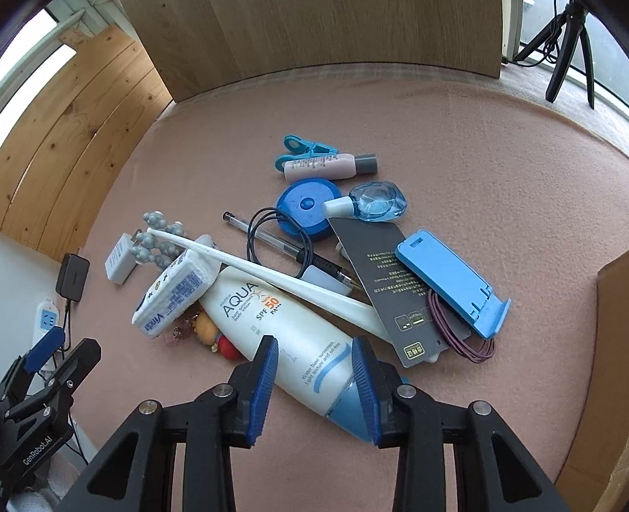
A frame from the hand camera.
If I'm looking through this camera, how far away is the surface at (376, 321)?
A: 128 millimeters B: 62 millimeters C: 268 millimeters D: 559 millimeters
A: 128 millimeters
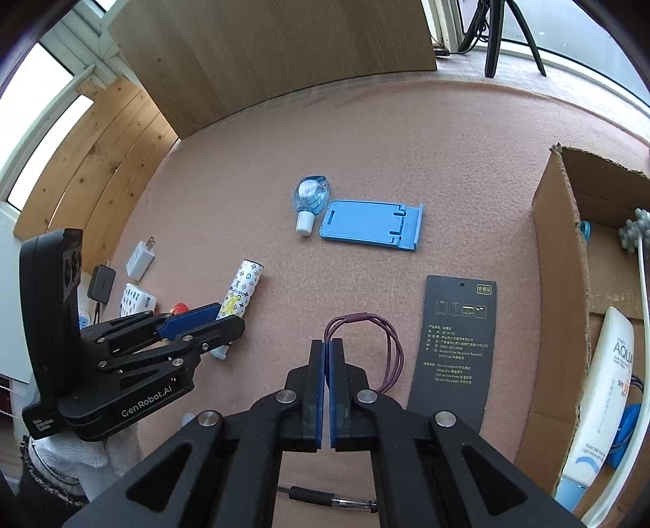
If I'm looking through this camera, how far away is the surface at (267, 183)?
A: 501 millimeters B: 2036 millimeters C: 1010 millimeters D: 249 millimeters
D: 249 millimeters
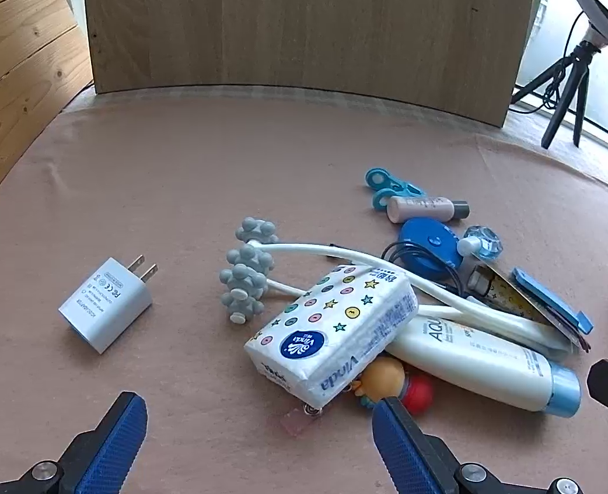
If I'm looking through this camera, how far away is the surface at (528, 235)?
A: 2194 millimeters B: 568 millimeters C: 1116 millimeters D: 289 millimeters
D: 289 millimeters
